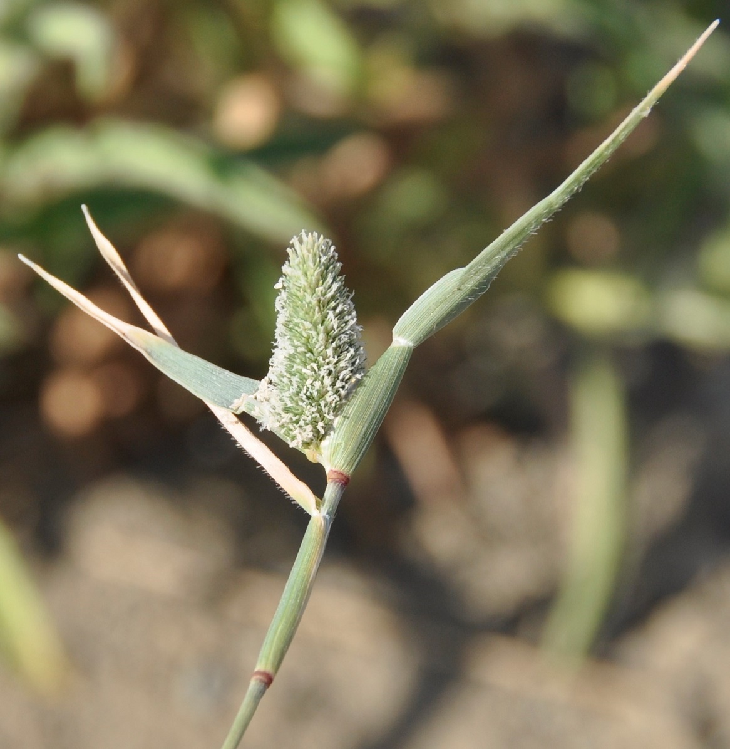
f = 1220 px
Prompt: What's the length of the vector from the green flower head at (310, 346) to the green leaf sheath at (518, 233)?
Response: 0.7 inches

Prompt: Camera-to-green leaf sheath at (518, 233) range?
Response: 3.4 inches

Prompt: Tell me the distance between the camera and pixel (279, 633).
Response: 3.1 inches

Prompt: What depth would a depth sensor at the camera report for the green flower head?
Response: 3.4 inches

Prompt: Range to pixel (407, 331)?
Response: 3.4 inches

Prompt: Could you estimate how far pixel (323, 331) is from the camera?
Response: 3.4 inches

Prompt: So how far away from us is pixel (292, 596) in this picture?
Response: 3.1 inches

